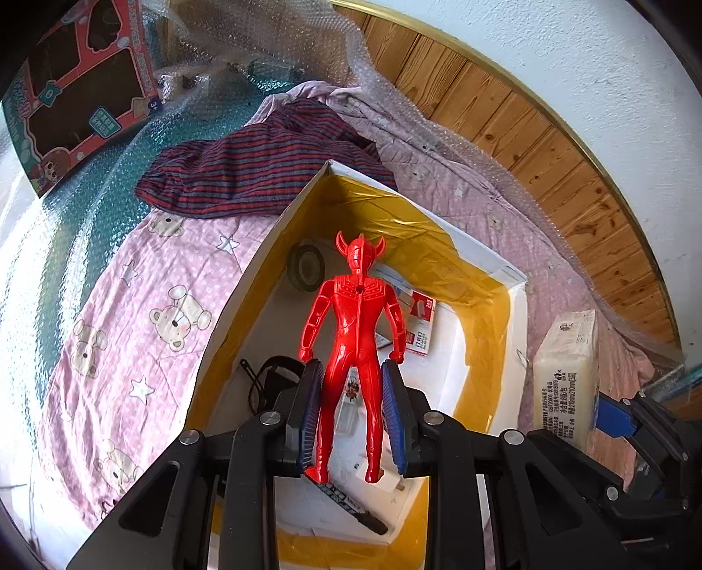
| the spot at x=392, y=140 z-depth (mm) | 437 |
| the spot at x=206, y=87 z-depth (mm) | 317 |
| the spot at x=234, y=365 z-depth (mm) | 226 |
